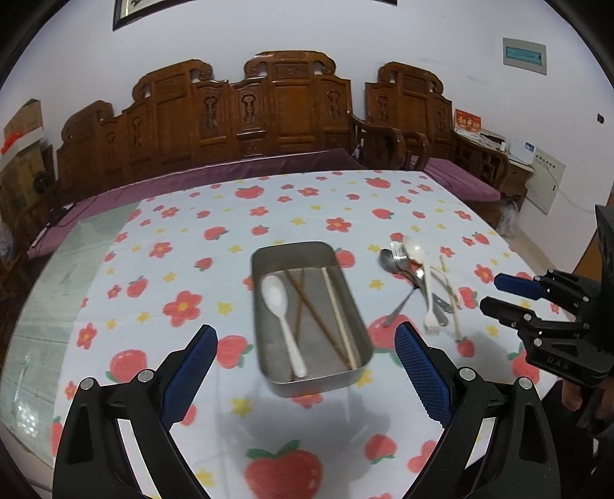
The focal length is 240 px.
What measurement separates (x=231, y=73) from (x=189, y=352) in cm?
146.7

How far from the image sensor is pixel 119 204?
893 millimetres

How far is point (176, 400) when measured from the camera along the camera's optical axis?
65mm

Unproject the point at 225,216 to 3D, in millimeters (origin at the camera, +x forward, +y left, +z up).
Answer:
(525, 190, 104)

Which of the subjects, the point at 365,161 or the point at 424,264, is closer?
the point at 424,264

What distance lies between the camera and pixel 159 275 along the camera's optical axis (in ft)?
1.250

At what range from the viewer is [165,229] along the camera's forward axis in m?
0.495

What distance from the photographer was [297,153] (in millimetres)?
1247

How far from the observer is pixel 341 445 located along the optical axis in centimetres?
19.3

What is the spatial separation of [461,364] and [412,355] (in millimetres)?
254

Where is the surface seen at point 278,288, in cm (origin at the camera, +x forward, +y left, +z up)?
(33.6, 4.0, -3.9)

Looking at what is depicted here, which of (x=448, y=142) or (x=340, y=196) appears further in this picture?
(x=448, y=142)

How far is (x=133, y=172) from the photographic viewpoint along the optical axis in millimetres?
1088

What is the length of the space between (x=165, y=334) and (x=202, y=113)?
1.260 metres

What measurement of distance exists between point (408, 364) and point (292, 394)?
179 mm

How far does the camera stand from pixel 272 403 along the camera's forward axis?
9.14 inches

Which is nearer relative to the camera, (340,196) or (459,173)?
(340,196)

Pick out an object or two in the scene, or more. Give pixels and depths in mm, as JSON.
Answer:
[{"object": "white spoon", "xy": [282, 319], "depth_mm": 312}, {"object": "metal tray", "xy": [269, 257], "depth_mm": 363}]
